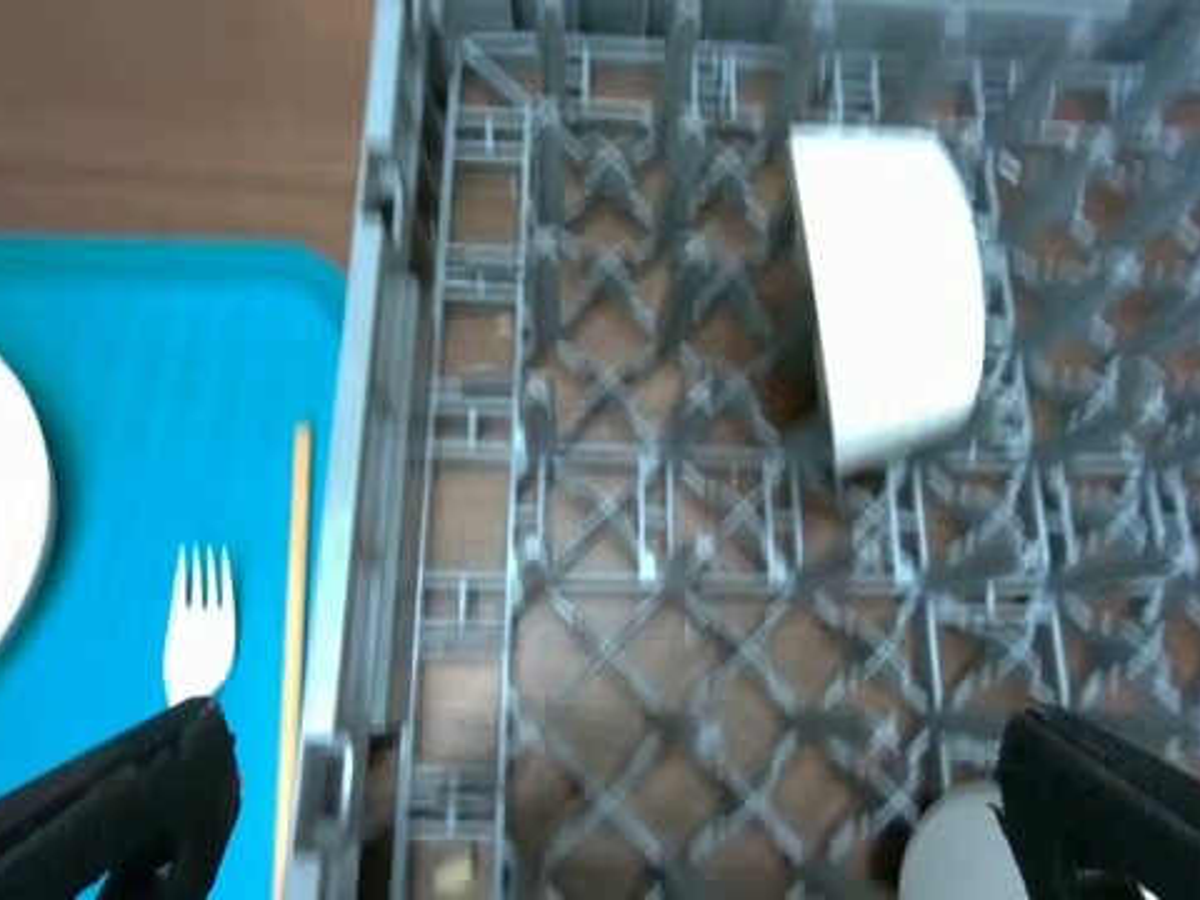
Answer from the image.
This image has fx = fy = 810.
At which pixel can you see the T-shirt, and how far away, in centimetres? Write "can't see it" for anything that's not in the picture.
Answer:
can't see it
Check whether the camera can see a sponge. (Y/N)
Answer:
N
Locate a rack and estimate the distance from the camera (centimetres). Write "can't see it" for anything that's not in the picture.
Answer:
<573, 501>, 33.2 centimetres
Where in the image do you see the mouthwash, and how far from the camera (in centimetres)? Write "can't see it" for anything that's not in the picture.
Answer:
can't see it
